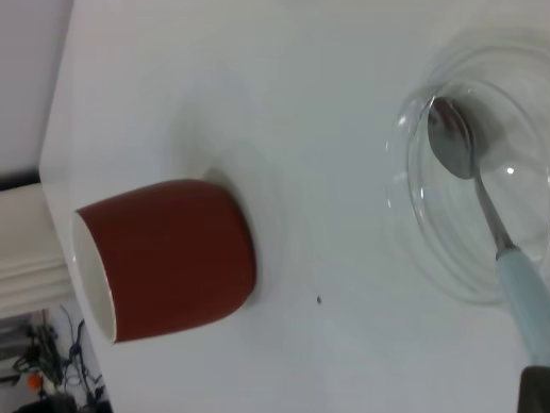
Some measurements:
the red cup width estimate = 11.1 cm
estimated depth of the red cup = 35.4 cm
